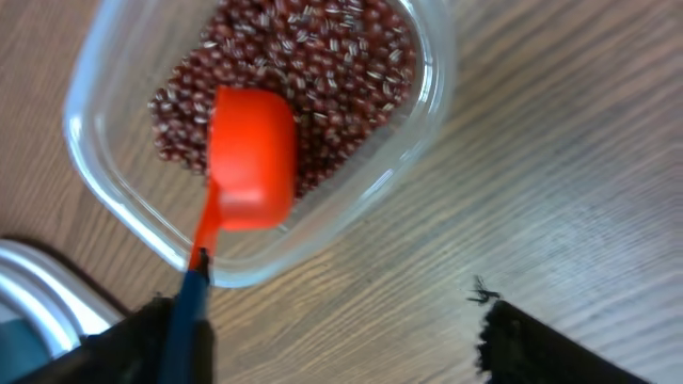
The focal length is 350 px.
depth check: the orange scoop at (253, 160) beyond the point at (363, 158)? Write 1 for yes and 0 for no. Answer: 0
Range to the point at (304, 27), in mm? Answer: 152 millimetres
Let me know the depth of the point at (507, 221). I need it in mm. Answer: 193 millimetres
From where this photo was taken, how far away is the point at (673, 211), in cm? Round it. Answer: 17 centimetres
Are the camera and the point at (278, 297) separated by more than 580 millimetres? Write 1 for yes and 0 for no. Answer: 0
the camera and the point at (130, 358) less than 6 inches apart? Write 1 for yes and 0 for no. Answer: 1
